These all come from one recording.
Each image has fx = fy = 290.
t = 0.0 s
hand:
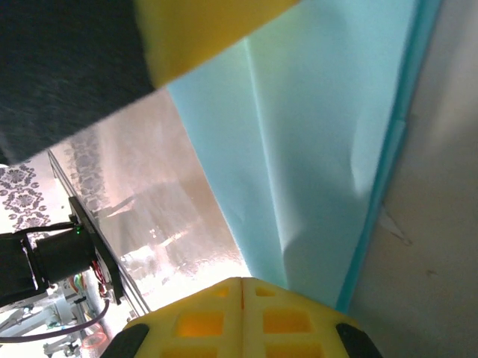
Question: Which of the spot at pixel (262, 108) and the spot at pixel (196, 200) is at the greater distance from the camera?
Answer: the spot at pixel (196, 200)

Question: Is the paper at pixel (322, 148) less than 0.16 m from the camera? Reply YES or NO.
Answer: YES

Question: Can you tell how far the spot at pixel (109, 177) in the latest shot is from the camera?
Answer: 0.246 m

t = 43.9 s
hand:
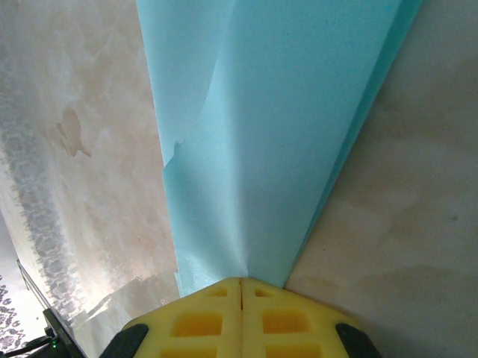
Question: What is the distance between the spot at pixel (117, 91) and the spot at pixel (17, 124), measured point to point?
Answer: 0.194 m

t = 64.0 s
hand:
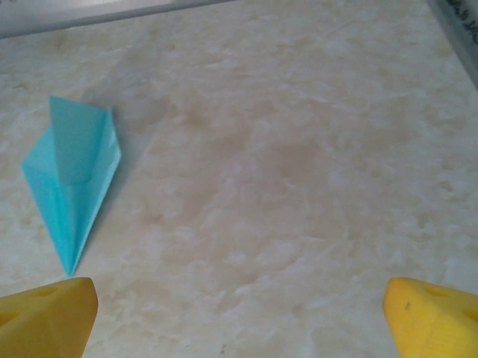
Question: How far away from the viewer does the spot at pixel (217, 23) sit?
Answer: 0.440 m

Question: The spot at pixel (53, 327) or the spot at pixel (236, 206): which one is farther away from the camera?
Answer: the spot at pixel (236, 206)

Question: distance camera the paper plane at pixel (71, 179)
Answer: 0.315 m

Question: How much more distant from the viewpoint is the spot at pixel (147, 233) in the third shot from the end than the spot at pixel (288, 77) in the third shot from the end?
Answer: 0.131 m

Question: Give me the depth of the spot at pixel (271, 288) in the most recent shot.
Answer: 0.275 m

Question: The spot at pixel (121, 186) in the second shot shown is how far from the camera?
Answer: 0.136 m

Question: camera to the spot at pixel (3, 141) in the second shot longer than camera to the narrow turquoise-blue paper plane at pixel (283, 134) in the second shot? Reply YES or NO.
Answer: YES

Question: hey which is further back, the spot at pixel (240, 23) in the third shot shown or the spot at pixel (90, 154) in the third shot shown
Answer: the spot at pixel (240, 23) in the third shot shown

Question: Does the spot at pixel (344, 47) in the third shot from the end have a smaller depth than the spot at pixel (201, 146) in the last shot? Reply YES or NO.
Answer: YES

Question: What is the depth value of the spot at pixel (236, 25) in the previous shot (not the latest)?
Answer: 0.064 m

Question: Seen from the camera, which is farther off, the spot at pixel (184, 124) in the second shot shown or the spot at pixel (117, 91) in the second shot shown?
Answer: the spot at pixel (117, 91) in the second shot shown

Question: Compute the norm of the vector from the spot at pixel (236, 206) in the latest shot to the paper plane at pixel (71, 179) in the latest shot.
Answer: 0.181 m

